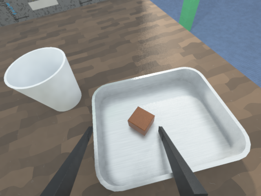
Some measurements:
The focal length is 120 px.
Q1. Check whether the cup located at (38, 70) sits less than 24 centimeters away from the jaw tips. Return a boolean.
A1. True

